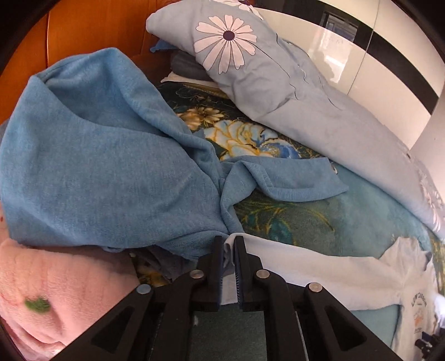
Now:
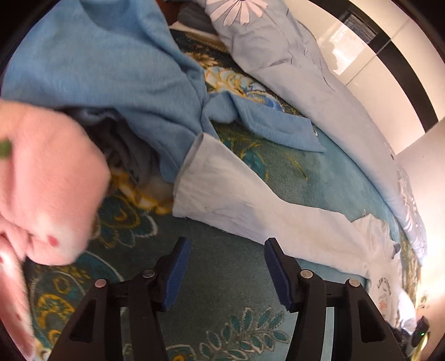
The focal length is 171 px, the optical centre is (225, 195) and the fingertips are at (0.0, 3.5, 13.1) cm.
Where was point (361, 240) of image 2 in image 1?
[391, 273]
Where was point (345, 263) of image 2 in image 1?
[378, 300]
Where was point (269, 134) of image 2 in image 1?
[291, 196]
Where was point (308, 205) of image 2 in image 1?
[337, 257]
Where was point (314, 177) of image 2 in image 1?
[340, 226]
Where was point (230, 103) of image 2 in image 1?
[247, 173]
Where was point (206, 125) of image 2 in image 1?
[229, 220]
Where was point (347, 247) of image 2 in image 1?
[379, 283]
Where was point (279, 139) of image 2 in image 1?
[301, 197]
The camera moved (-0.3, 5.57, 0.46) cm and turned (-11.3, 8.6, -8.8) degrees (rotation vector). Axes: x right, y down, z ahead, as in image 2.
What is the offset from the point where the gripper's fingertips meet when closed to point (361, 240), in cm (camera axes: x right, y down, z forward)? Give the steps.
In image 1: (391, 273)
Lens distortion: too large to triangulate
Estimated depth ≈ 22.0 cm
Right of the camera ≈ 23.7 cm
Down from the camera ≈ 7.9 cm
Offset = (right, down, depth) - fingertips = (23.7, 7.9, 22.0) - (0.0, 3.5, 13.1) = (23.7, 4.4, 8.9) cm
Between the fingers? no
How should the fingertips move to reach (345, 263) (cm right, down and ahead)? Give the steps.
In image 1: (378, 300)
Lens distortion: too large to triangulate
Estimated depth ≈ 19.8 cm
Right of the camera ≈ 18.3 cm
Down from the camera ≈ 10.3 cm
Offset = (right, down, depth) - fingertips = (18.3, 10.3, 19.8) - (0.0, 3.5, 13.1) = (18.3, 6.8, 6.7) cm
Between the fingers? no
